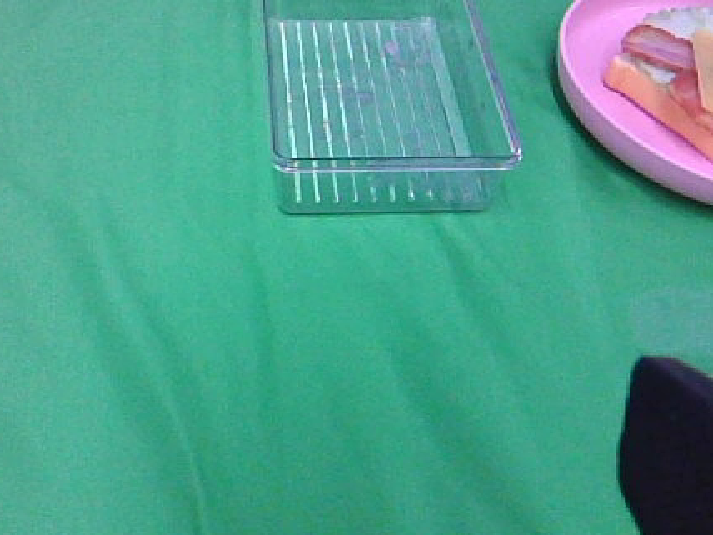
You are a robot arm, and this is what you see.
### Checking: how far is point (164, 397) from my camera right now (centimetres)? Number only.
38.6

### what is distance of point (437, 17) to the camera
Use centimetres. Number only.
57.4

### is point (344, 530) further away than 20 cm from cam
yes

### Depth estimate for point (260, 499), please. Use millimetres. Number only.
366

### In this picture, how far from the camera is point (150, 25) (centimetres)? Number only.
53.7

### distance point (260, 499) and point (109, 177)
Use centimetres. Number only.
20.3

